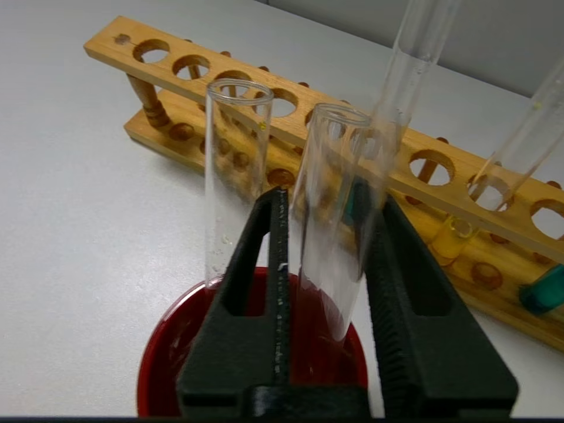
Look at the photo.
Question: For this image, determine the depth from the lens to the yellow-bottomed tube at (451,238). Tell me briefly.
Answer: I'd estimate 0.213 m.

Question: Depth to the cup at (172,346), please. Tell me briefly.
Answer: Maybe 0.145 m.

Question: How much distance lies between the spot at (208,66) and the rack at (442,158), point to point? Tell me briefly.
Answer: Looks like 0.144 m.

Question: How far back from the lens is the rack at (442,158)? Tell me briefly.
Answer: I'd say 0.192 m.

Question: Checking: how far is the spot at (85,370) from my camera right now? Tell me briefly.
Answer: Estimated at 0.219 m.

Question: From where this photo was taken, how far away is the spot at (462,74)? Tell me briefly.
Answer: Its depth is about 0.355 m.

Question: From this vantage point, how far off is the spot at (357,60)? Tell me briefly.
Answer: 0.368 m from the camera.

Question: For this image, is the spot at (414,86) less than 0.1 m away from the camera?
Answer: No

